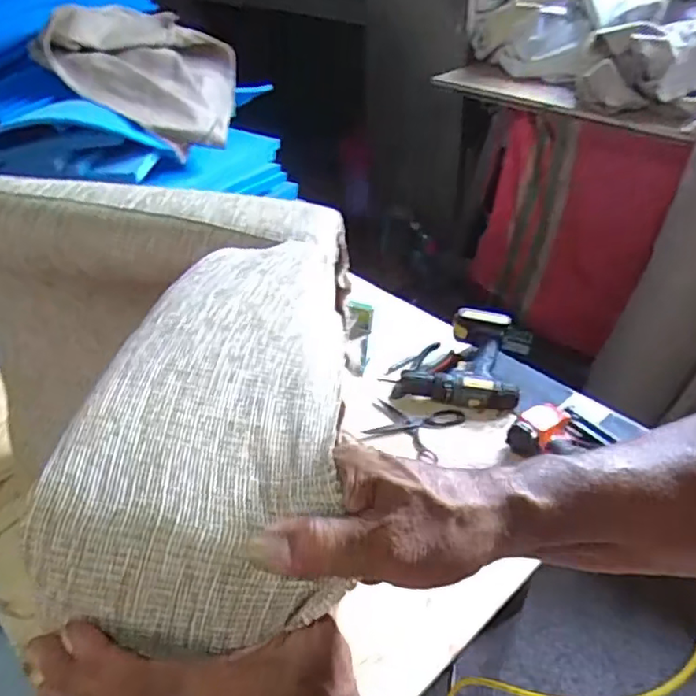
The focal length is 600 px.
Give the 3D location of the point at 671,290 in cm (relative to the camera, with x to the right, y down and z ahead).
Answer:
(71.8, -12.9, 136.8)

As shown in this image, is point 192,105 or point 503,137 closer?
point 192,105

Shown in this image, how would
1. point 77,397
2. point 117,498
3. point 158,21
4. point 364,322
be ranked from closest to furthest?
point 117,498
point 77,397
point 364,322
point 158,21

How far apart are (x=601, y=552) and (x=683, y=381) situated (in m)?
1.331

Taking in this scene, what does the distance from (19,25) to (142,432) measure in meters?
1.385

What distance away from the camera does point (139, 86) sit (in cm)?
132.8

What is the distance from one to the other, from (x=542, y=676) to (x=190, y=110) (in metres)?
1.444

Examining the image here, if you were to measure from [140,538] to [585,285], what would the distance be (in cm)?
177.3

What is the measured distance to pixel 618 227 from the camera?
169.4 centimetres

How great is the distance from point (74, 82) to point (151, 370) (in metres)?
1.197

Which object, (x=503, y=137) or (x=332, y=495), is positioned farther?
(x=503, y=137)

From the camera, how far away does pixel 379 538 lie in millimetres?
267

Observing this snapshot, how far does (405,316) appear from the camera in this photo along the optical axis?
1.272 meters

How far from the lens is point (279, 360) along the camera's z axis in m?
0.400

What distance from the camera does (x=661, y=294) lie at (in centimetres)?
137.5

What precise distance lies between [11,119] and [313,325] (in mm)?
766

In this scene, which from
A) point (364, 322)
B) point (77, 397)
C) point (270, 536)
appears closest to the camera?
point (270, 536)

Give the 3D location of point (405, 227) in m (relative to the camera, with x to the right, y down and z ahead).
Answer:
(0.202, -0.431, 2.152)

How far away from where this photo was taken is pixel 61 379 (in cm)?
83.6

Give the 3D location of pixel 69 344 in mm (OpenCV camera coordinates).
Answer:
(-383, -5, 804)

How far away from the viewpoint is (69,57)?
130.0 centimetres

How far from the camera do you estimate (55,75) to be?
4.230ft
